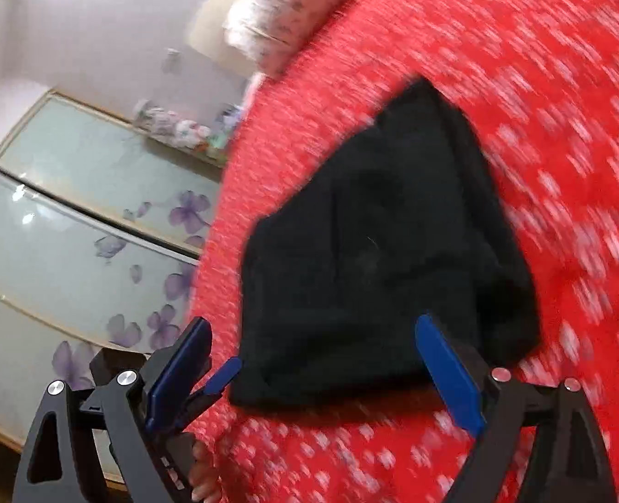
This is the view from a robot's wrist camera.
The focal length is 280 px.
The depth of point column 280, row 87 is 84.9 centimetres.
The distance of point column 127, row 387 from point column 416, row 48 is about 38.0 centimetres.
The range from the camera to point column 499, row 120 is 14.5 centimetres.
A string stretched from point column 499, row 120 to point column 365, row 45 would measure 35.8 centimetres.
